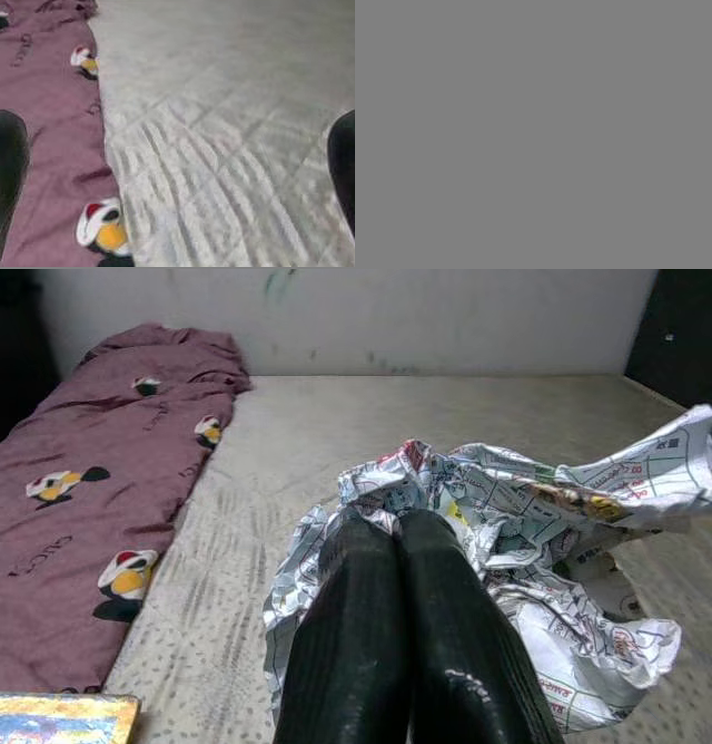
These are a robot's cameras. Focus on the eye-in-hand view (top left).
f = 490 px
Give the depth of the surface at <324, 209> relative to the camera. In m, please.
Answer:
0.648 m
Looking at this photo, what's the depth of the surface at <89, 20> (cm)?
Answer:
117.1 cm
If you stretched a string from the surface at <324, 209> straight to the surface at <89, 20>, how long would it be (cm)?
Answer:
76.6 cm
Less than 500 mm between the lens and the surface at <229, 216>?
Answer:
no
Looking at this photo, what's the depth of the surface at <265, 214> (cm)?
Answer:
63.8 cm
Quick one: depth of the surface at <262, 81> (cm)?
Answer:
93.7 cm
